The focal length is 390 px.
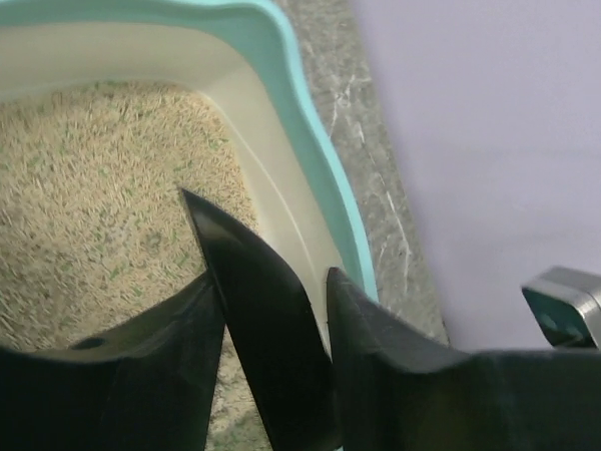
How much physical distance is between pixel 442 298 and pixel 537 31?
15.42 inches

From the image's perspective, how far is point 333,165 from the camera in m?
0.31

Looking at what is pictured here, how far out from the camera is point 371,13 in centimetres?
62.9

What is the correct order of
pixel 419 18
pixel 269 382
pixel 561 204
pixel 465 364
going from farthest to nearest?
pixel 419 18
pixel 561 204
pixel 269 382
pixel 465 364

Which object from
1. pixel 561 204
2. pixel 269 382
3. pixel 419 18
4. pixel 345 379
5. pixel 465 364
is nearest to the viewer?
pixel 465 364

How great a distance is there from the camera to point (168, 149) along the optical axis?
1.247 feet

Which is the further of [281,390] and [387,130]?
[387,130]

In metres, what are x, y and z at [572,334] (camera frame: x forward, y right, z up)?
(0.193, 0.134, -0.054)

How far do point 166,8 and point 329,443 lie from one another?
0.28 meters

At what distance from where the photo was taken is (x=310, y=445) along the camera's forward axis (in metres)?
0.13

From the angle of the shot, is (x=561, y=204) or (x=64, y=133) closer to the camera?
(x=64, y=133)

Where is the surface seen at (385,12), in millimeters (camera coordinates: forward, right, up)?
(611, 132, 332)

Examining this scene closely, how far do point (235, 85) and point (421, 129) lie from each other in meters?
0.34

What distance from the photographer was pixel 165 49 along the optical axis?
0.34 meters

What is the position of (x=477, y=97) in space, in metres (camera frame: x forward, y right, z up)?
(0.537, 0.241, 0.174)

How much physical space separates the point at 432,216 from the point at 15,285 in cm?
55.0

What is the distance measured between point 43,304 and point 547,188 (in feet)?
1.84

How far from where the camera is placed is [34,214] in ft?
1.01

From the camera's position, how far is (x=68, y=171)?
0.33 metres

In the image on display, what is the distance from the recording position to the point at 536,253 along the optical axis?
1.727 feet

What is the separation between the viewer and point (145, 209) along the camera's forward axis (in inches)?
14.33

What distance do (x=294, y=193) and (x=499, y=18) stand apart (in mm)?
356

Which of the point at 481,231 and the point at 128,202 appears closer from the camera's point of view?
the point at 128,202
